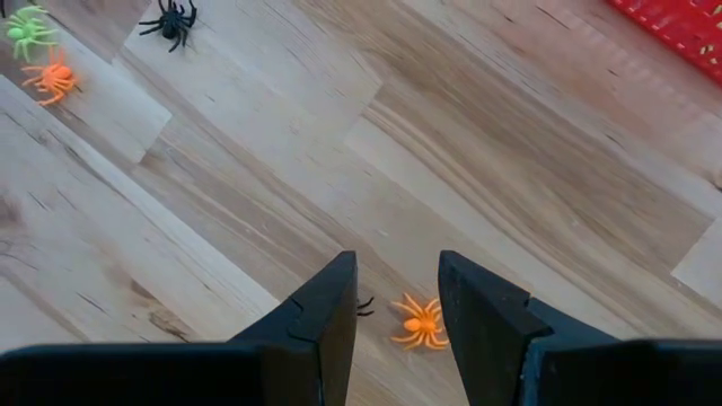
If the image's left-right axis were reversed, which side of the orange spider at (420,325) would the black spider at (174,23) be on: left or right?
Answer: right
If a crop box centered on the light green decoration at (26,32) were slid until it was centered on the black spider at (174,23), would it slide left or right?
Answer: right
Taking horizontal pixel position as a number rising toward the right, does the light green decoration at (26,32) score higher than the orange spider at (420,325)?
Answer: no
